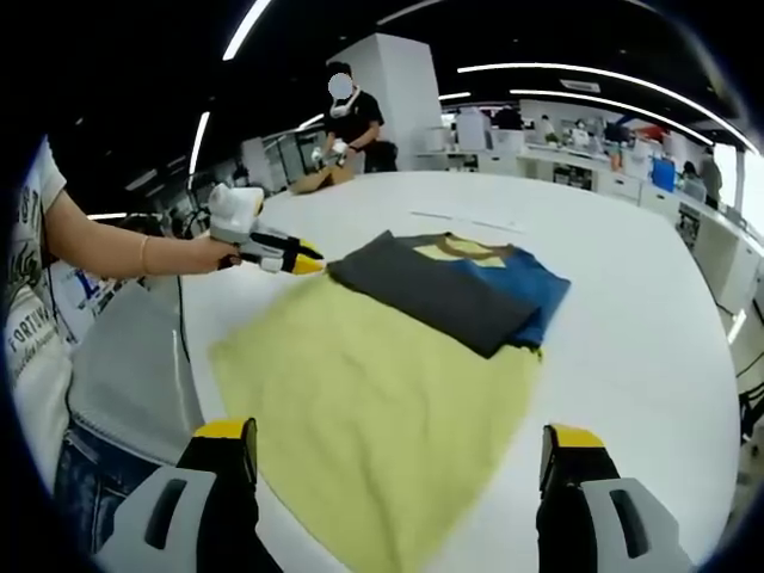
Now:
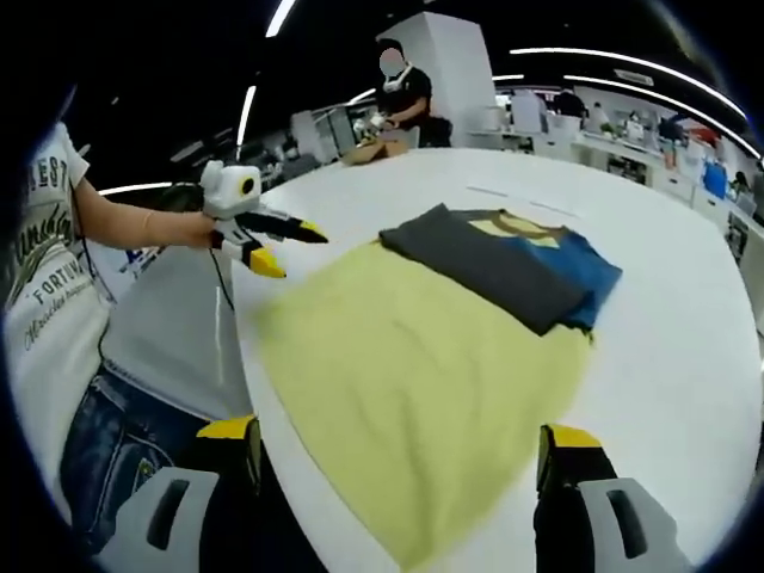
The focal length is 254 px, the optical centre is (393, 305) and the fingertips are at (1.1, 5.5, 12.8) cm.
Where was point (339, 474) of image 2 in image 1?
[302, 506]
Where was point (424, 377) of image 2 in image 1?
[374, 408]
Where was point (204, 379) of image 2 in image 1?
[165, 426]
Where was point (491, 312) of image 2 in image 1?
[436, 338]
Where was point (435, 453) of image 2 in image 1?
[391, 480]
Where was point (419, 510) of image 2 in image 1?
[382, 533]
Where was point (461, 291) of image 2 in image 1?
[405, 320]
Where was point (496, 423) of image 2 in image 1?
[447, 447]
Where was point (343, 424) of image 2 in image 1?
[300, 458]
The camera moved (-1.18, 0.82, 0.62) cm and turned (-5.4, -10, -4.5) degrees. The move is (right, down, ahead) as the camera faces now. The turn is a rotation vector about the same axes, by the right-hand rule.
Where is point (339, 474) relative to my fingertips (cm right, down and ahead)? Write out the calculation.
Same point in image 1: (302, 506)
Lens distortion: too large to triangulate
Depth by eye: about 15.2 cm
Right of the camera: about -4.0 cm
Down from the camera: about 12.3 cm
Offset = (right, down, depth) - fingertips = (-4.0, 12.3, 15.2) - (1.1, 5.5, 12.8) = (-5.1, 6.8, 2.4) cm
If I closed now, would that point be between the fingertips? no
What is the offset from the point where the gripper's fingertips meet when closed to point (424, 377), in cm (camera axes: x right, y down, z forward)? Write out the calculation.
Same point in image 1: (374, 408)
Lens distortion: too large to triangulate
Depth by eye: about 20.0 cm
Right of the camera: about 2.5 cm
Down from the camera: about 5.9 cm
Offset = (right, down, depth) - fingertips = (2.5, 5.9, 20.0) - (1.1, 5.5, 12.8) = (1.4, 0.4, 7.2) cm
If I closed now, would that point be between the fingertips? no
